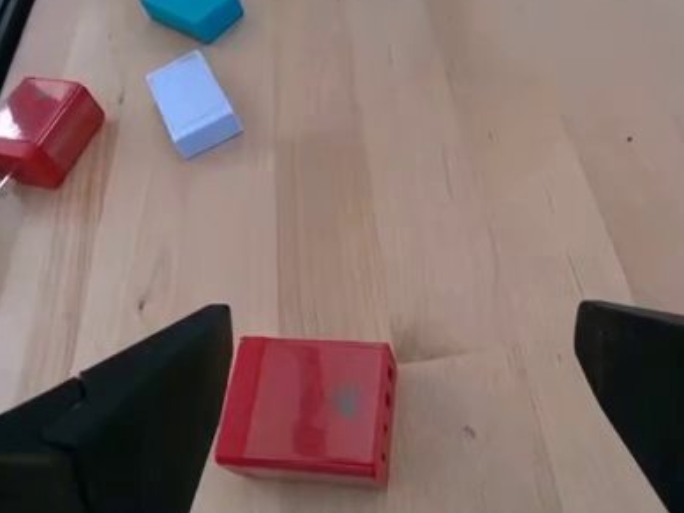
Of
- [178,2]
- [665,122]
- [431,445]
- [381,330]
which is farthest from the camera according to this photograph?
[178,2]

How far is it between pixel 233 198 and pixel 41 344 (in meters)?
0.110

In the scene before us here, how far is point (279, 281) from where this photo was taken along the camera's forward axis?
10.03 inches

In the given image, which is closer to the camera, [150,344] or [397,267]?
[150,344]

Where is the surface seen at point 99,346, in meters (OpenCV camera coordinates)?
(-0.107, 0.040, 0.258)

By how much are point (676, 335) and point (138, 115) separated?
317 mm

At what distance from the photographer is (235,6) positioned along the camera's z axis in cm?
35.4

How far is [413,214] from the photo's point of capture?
25.8 centimetres

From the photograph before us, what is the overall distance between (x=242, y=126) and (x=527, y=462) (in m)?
0.212

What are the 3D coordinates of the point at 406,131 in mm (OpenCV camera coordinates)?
(32, -63, 283)

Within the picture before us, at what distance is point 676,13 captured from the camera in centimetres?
28.6

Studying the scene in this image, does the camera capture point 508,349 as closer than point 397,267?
Yes

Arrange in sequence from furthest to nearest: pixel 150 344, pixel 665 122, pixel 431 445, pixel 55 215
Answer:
pixel 55 215, pixel 665 122, pixel 431 445, pixel 150 344

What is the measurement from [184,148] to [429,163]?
5.02 inches

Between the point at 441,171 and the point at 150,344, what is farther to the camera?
the point at 441,171

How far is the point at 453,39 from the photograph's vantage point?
311 millimetres

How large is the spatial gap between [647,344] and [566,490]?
12.7 centimetres

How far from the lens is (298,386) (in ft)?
0.652

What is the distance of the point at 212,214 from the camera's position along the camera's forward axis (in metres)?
0.283

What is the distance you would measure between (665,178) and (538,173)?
5.3cm

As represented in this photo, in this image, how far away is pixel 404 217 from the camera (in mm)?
258

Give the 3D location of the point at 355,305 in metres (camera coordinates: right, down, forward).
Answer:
(0.006, 0.020, 0.241)

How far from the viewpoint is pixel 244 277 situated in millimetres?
260
